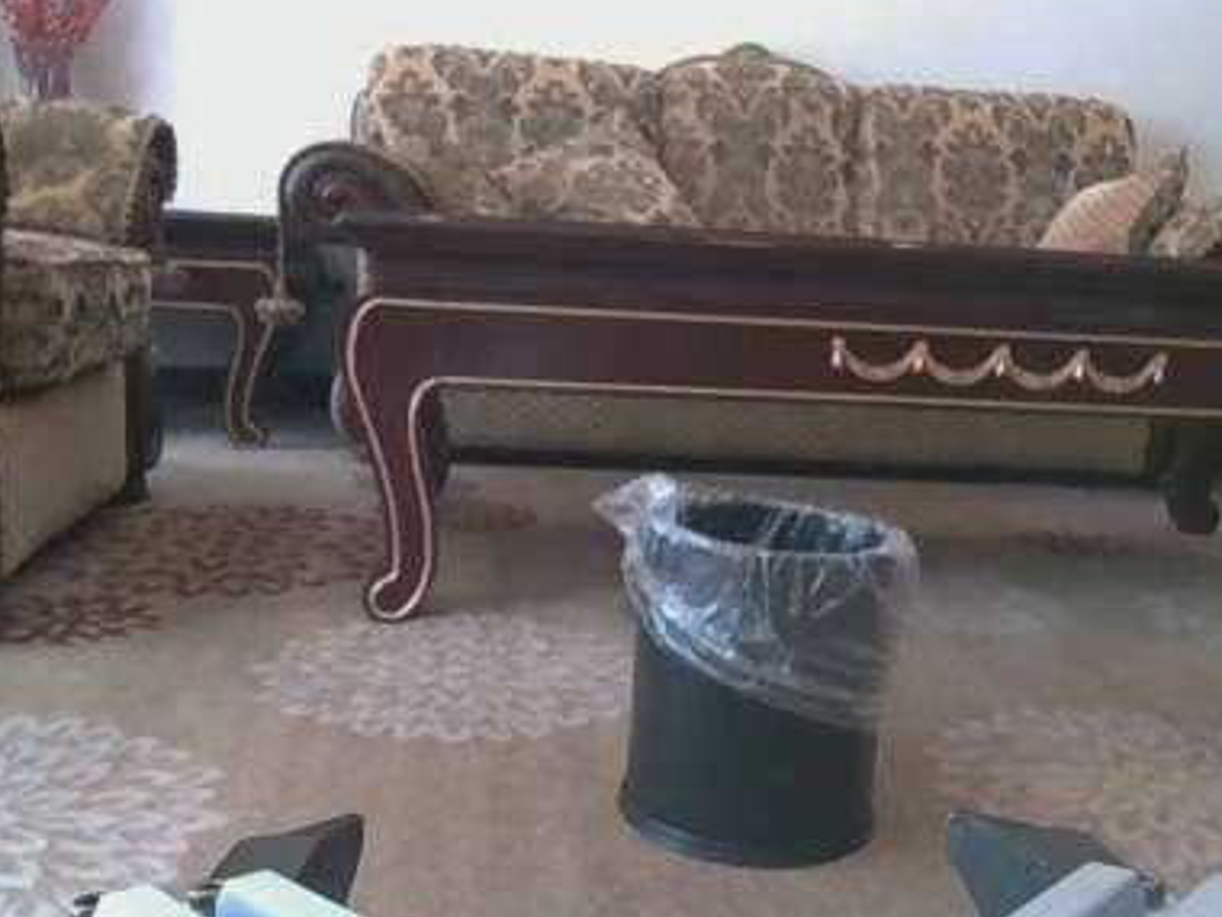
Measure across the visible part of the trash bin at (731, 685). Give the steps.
True span ≈ 33.2 cm
Endpoints: (700, 858), (765, 500)
Span in the image = √((765 − 700)² + (858 − 500)²) = 364 px
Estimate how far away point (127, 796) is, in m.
1.093
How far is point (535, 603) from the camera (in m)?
1.752
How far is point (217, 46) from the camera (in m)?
3.373
